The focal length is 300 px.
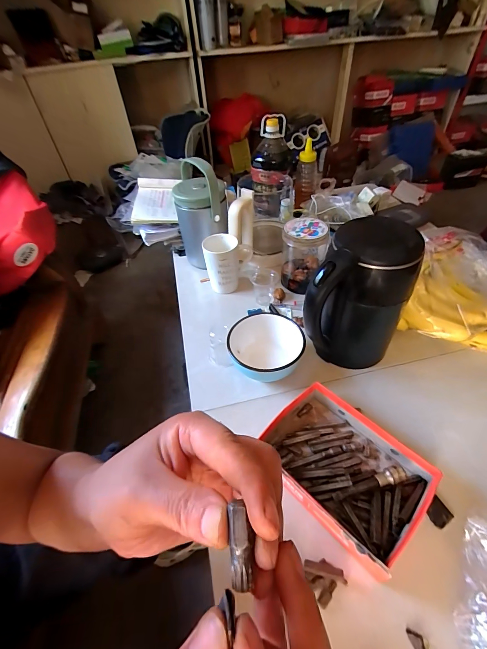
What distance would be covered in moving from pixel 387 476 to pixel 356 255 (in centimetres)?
30.2

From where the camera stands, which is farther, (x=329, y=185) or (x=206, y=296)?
(x=329, y=185)

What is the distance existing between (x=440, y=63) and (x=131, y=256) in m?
2.187

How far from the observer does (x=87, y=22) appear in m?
1.505

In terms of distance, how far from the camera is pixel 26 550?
357 mm

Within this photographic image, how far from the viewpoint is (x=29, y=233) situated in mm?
835

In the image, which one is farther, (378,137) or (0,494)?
(378,137)

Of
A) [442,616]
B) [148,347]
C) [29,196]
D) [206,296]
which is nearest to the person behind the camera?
[442,616]

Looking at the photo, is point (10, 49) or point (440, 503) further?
point (10, 49)

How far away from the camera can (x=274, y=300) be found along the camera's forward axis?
0.710m

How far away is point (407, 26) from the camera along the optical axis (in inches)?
65.18

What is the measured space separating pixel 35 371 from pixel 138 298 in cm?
62.1

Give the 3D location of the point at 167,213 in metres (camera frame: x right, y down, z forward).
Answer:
(-0.219, -0.321, 0.859)

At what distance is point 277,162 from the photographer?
89.1 centimetres

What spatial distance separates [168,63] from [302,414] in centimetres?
186.1

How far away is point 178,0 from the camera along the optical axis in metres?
1.544

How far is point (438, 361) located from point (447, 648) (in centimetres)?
40.3

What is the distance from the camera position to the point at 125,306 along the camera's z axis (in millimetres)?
1306

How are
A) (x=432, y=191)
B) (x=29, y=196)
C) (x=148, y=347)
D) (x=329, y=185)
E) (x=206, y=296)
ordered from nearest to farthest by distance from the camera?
(x=206, y=296)
(x=29, y=196)
(x=329, y=185)
(x=148, y=347)
(x=432, y=191)

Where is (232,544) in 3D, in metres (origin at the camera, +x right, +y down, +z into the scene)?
(-0.004, 0.086, 0.116)

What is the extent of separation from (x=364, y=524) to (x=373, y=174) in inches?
85.12

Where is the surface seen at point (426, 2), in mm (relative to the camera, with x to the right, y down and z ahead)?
(943, -1664, 1538)

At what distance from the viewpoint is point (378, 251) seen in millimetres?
430
